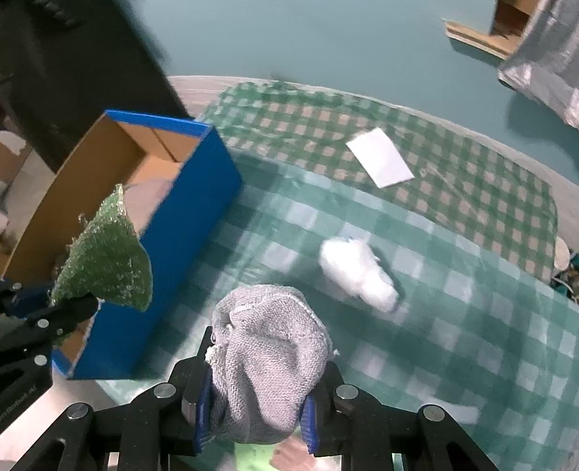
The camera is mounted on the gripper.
<question>Give me the range from the camera to the surface at (108, 343). (in centimeters)</question>
<answer>Close to 24.6 cm.</answer>
<question>the depth at the surface at (162, 20) (centimeters)?</question>
<answer>It's 74.7 cm away.</answer>
<question>I want to know how far the surface at (165, 161) is from the camera. (in centimeters)</question>
<answer>It's roughly 43.9 cm from the lens.</answer>
<question>What is the depth value of the surface at (350, 139) (centimeters)?</question>
<answer>That's 82.0 cm.</answer>
<question>What's the depth of the surface at (333, 305) in this frame (centimeters)?</question>
<answer>About 31.3 cm.</answer>
<question>What depth does the camera see the surface at (204, 136) at (centimeters)?</question>
<answer>The depth is 28.7 cm.</answer>
<question>What's the spatial distance between the surface at (310, 80) and the surface at (162, 20) (centimeters)?</question>
<answer>approx 56.5 cm</answer>
<question>what is distance of the surface at (310, 80) to the camera
(in centimeters)</question>
<answer>84.9 cm, roughly.</answer>
